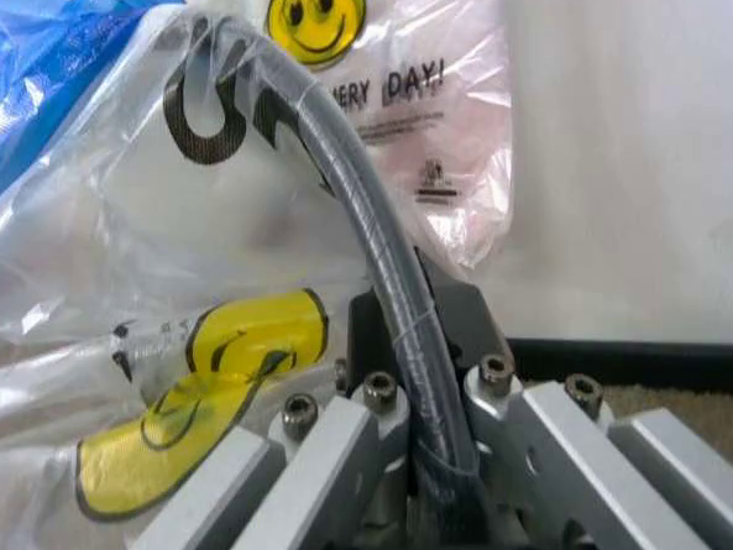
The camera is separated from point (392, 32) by 0.317 m.
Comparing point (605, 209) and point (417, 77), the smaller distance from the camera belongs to point (417, 77).
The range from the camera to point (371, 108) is 0.354 m.
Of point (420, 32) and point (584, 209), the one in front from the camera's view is point (420, 32).
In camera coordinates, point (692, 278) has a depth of 0.383 m.
